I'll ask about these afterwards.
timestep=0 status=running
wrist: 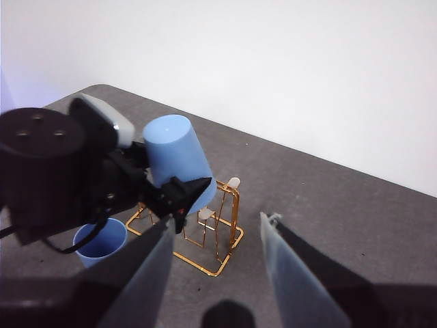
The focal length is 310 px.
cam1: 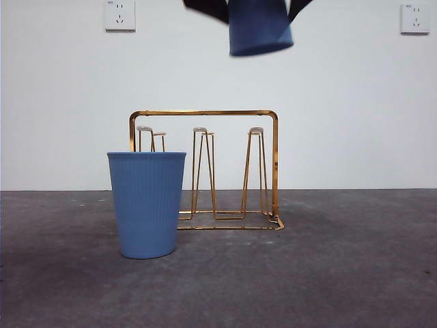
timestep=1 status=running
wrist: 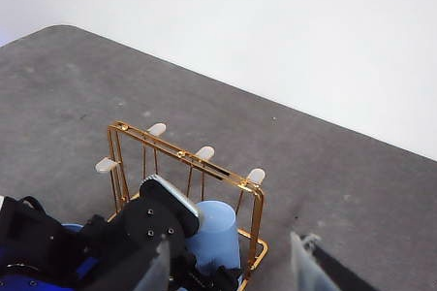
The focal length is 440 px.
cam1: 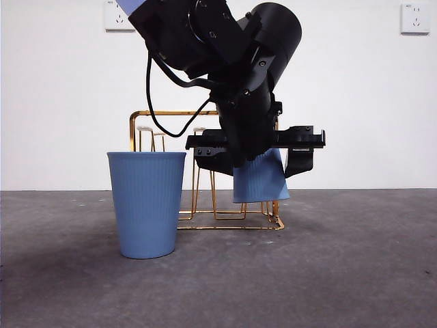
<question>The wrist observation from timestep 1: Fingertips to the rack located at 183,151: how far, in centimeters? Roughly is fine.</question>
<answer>40 centimeters.</answer>
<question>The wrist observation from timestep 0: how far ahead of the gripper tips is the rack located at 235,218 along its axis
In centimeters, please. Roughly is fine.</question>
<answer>37 centimeters.</answer>
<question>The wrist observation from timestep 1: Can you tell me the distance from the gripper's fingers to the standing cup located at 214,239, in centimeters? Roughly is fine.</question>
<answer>35 centimeters.</answer>
